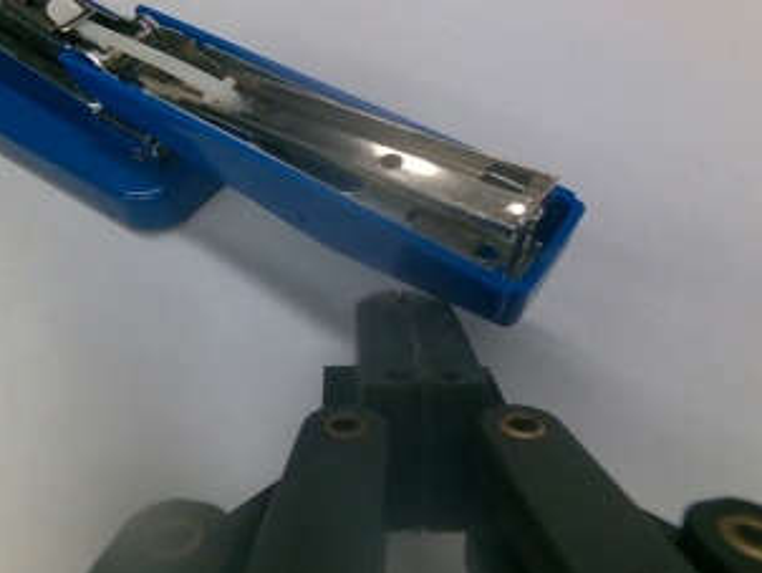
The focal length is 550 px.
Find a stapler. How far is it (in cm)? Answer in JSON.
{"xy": [293, 177], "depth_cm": 10.0}
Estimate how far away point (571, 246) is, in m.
0.13
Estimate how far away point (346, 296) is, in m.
0.12
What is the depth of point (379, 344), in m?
0.08
